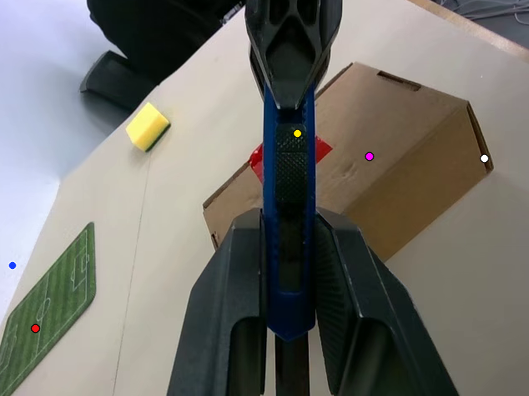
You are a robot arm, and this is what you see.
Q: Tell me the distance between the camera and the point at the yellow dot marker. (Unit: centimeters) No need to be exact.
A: 8 centimeters.
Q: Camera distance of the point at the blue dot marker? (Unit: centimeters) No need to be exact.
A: 60 centimeters.
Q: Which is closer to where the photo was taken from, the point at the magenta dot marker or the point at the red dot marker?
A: The point at the magenta dot marker.
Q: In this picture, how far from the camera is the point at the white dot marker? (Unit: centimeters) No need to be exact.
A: 17 centimeters.
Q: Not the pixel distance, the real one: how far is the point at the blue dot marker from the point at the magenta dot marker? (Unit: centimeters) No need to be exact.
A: 68 centimeters.
